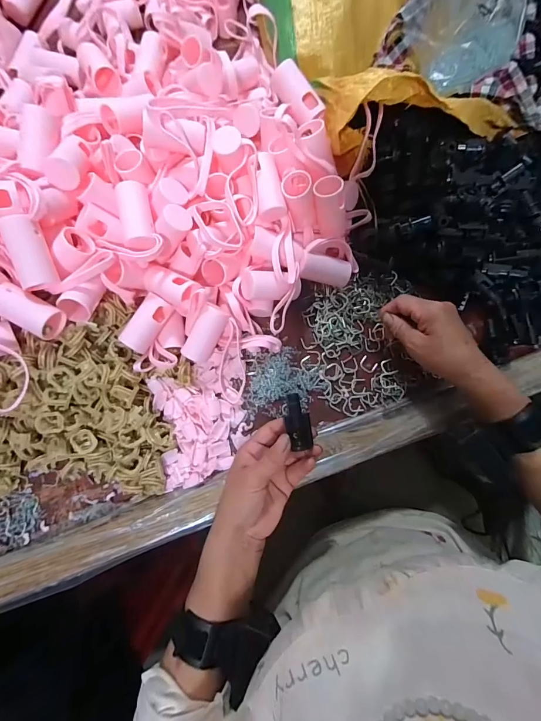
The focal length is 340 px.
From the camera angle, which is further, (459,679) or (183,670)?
(183,670)

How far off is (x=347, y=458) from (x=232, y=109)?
40.8 centimetres

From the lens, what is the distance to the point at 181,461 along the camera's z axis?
0.379m

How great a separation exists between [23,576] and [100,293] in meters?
0.296

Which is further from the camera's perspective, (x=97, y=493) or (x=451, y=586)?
(x=97, y=493)

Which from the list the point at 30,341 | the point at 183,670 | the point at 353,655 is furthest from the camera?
the point at 30,341

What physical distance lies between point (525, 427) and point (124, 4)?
0.694m

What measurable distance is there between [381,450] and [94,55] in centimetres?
55.7

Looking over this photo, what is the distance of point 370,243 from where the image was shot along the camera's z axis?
1.314 ft

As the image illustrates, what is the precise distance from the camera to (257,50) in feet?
1.516

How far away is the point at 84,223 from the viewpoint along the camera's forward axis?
1.142 ft

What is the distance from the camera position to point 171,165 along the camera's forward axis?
367 mm

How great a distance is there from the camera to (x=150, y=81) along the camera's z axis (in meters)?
0.406

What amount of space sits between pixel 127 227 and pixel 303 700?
1.314 ft

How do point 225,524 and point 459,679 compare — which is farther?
point 225,524

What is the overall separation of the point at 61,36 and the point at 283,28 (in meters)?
0.311

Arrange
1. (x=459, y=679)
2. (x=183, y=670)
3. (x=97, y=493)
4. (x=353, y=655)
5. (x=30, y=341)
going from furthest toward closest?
(x=97, y=493)
(x=30, y=341)
(x=183, y=670)
(x=353, y=655)
(x=459, y=679)

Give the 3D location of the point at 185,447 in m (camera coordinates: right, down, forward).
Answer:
(-0.094, 0.096, 0.380)

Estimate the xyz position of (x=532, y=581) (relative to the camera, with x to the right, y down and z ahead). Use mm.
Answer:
(182, 154, 239)

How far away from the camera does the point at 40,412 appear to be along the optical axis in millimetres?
349

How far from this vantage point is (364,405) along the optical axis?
406mm

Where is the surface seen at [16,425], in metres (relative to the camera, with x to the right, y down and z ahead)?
(-0.268, 0.069, 0.363)

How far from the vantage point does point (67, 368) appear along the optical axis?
346 millimetres
